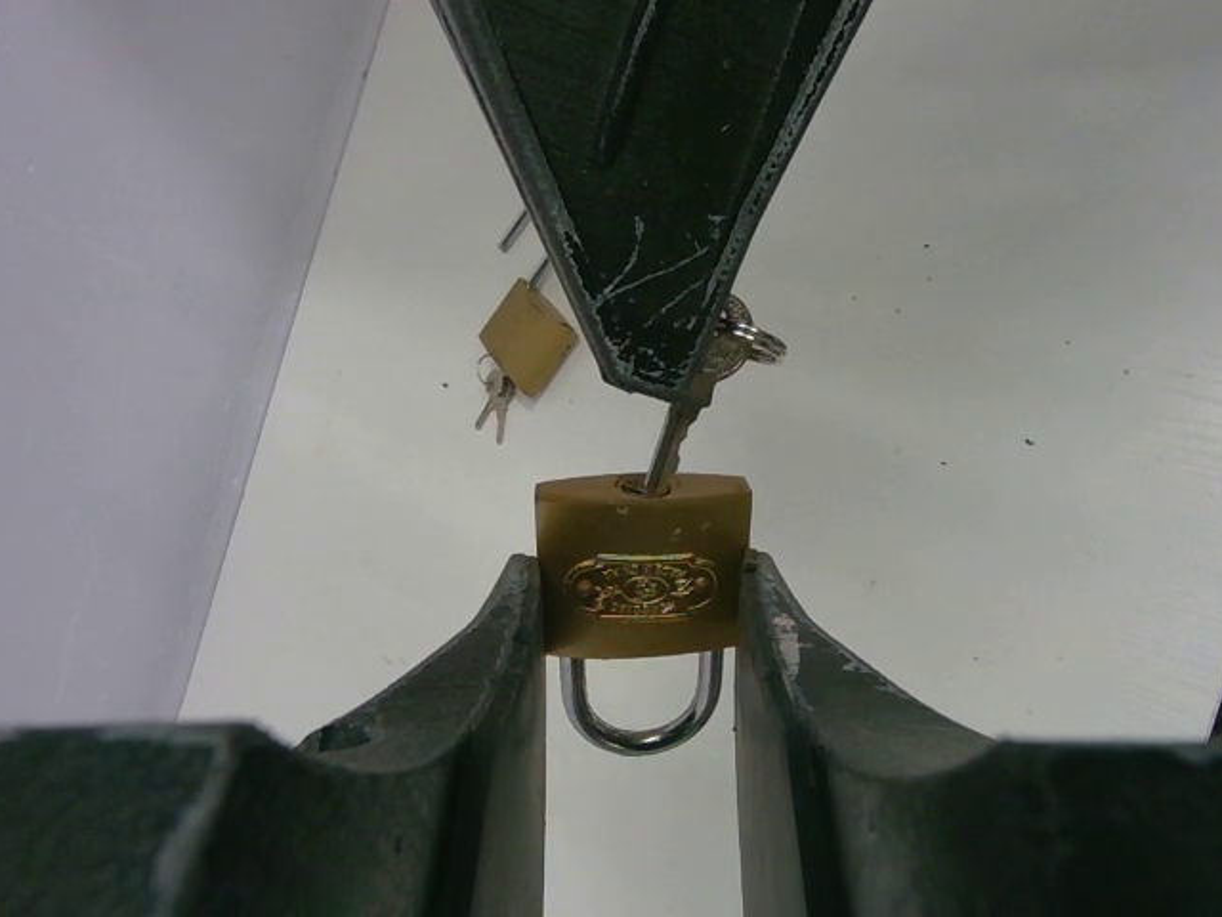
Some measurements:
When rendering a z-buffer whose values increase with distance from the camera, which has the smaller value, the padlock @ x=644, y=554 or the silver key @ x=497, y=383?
the padlock
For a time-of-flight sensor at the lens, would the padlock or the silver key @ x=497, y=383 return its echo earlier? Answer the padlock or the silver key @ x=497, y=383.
the padlock
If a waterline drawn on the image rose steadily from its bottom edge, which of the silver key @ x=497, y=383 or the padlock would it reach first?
the padlock
